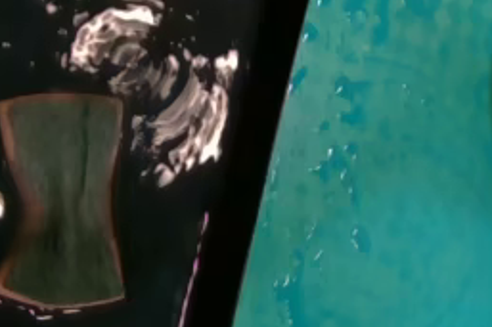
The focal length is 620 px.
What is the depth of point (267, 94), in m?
0.31
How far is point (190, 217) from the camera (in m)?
0.31
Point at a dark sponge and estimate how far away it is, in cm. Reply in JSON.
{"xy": [60, 203], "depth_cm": 26.7}
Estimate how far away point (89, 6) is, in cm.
29.7
